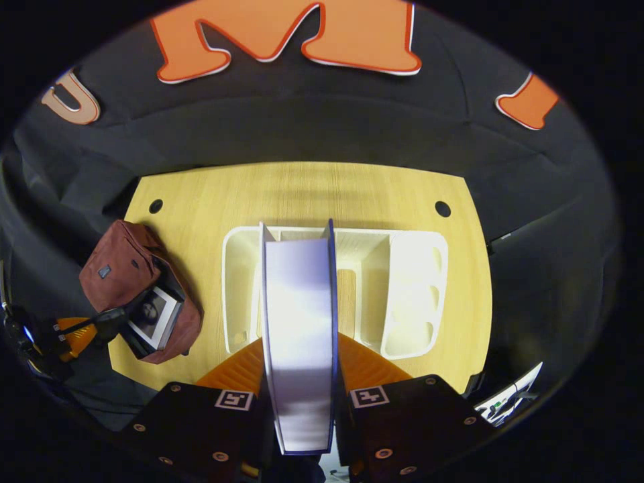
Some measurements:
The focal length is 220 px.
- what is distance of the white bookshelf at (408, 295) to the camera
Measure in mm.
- ~314 mm
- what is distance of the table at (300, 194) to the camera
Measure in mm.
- ~541 mm
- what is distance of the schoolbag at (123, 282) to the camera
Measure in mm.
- ~356 mm
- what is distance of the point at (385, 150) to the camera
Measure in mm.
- ~471 mm
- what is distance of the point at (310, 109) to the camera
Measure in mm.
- ~324 mm
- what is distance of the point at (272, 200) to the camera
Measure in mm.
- ~531 mm
